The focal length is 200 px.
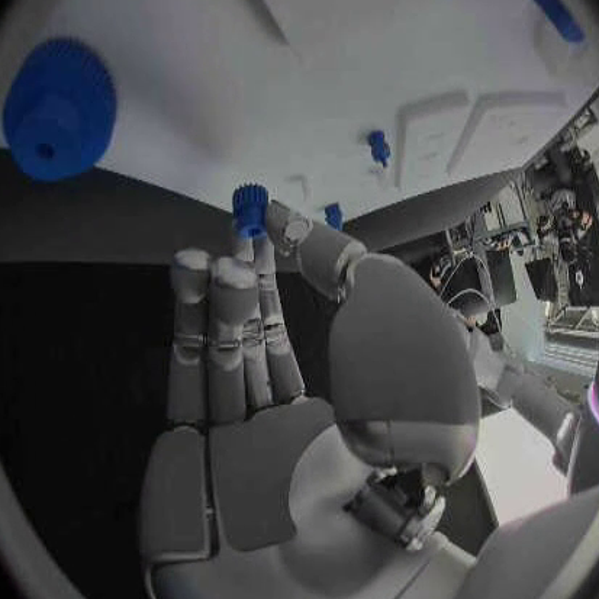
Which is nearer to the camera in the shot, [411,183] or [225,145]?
[225,145]

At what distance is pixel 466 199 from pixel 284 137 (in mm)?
379

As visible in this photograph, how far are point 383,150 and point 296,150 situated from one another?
0.200 feet

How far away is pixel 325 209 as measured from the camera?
0.719 feet

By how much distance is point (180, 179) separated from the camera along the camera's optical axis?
0.112 m

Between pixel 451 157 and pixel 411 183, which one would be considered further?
pixel 411 183

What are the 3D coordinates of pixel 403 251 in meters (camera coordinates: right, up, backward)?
(0.750, 0.271, -1.262)

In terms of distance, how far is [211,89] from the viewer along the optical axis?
0.063 metres

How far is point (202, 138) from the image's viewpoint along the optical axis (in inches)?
3.45

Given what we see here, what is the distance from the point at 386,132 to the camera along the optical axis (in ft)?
0.370

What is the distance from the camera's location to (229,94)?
2.73 inches

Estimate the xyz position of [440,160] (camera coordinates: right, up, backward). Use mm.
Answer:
(138, 109, -142)

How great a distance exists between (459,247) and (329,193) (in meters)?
1.257

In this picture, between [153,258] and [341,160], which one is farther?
[153,258]

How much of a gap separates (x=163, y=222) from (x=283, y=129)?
0.139 m

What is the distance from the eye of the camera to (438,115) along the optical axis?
0.086 m

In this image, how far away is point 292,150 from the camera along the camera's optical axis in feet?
0.388
